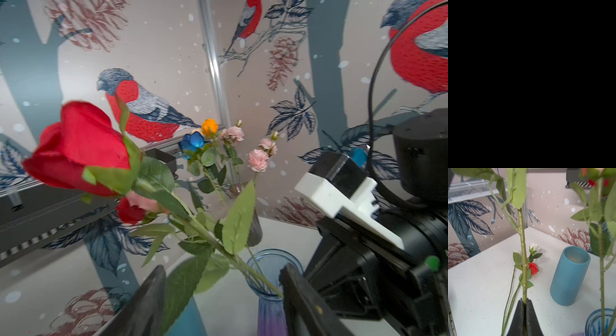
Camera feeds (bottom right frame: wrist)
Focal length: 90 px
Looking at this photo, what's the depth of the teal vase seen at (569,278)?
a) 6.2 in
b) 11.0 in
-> b
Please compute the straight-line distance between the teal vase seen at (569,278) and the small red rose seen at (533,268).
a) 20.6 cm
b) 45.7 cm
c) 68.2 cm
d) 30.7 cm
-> a
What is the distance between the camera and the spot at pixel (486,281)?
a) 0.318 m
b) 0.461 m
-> b
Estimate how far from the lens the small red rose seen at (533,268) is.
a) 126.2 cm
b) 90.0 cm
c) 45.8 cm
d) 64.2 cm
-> c
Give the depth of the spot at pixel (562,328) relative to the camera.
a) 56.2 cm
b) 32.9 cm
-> b
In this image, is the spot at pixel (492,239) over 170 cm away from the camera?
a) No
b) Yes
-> a
